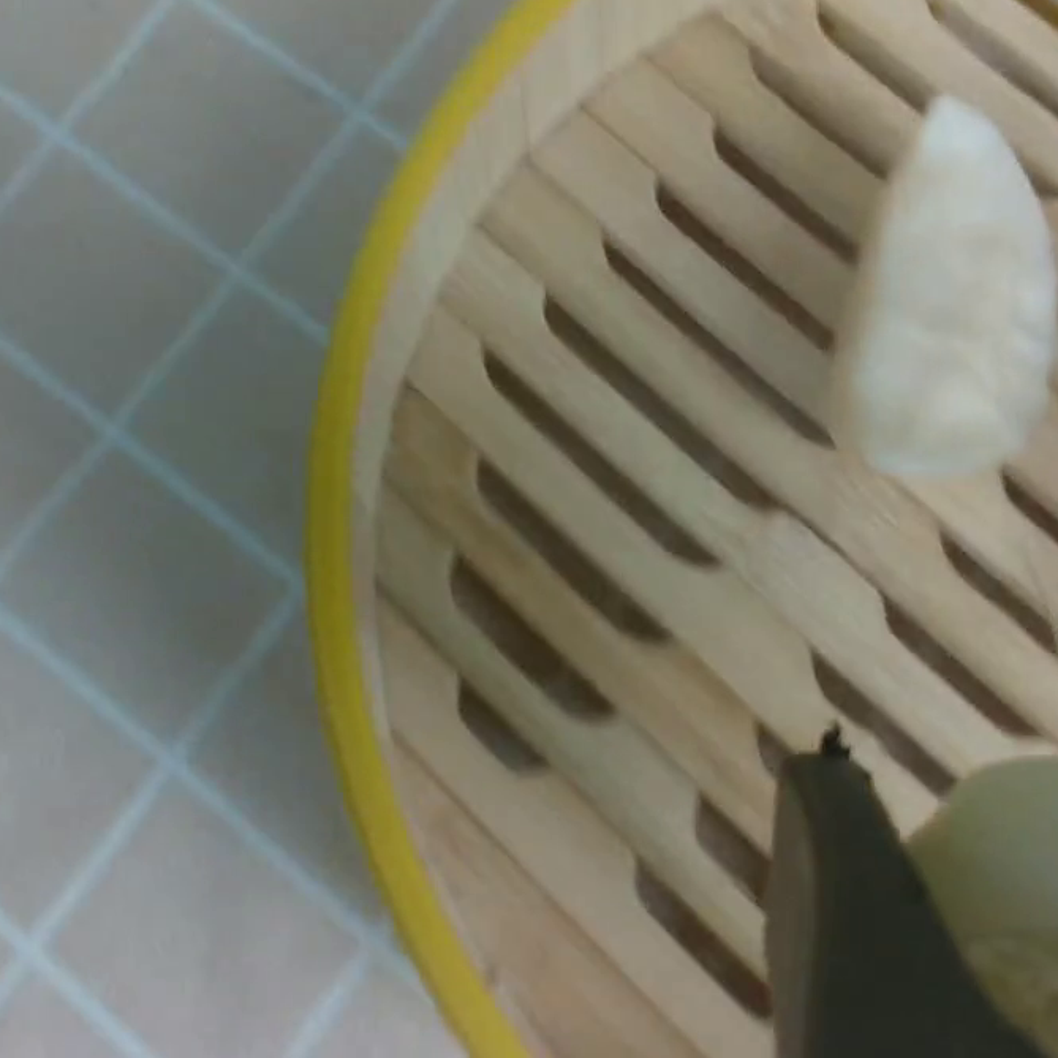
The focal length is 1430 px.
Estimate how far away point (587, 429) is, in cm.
24.0
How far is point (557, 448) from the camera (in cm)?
23.9
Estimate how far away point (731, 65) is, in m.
0.251
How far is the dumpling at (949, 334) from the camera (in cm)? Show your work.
True size: about 5.7 cm
Endpoints: (925, 477), (986, 119)
Apparent size = sqrt((986 - 925)^2 + (477 - 119)^2) = 363 px
Depth = focal length * true size / apparent size = 1430 * 5.7 / 363 = 22.5 cm
